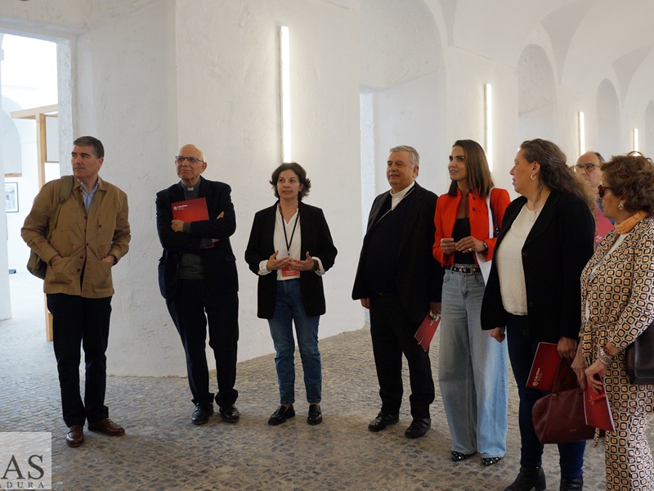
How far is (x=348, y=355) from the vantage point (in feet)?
21.0

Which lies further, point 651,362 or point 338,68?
point 338,68

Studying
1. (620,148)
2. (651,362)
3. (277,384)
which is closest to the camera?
(651,362)

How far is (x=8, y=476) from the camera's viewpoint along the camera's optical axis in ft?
12.3

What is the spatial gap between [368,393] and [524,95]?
33.1ft

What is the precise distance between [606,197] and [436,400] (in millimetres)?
2561

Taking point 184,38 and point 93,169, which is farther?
point 184,38

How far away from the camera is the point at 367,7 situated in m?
9.38

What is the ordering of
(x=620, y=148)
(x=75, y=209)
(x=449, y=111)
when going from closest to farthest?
(x=75, y=209) → (x=449, y=111) → (x=620, y=148)

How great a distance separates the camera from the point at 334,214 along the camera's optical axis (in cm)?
738

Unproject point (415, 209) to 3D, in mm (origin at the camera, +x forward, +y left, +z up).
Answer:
(3952, -510, 204)

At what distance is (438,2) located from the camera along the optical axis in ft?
30.1

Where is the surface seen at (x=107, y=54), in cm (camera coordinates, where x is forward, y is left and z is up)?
(604, 186, 162)

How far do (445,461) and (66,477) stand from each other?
6.52 feet

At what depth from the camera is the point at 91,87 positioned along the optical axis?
613cm

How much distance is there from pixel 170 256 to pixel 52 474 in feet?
4.73

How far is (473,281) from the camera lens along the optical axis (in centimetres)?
356

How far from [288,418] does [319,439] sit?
45 centimetres

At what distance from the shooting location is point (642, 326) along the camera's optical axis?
7.89 ft

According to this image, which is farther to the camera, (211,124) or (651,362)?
(211,124)

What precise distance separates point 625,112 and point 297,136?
44.3 ft

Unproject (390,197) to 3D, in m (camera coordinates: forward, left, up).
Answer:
(4.14, -0.38, 0.29)

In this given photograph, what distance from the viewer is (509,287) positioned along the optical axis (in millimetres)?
3077
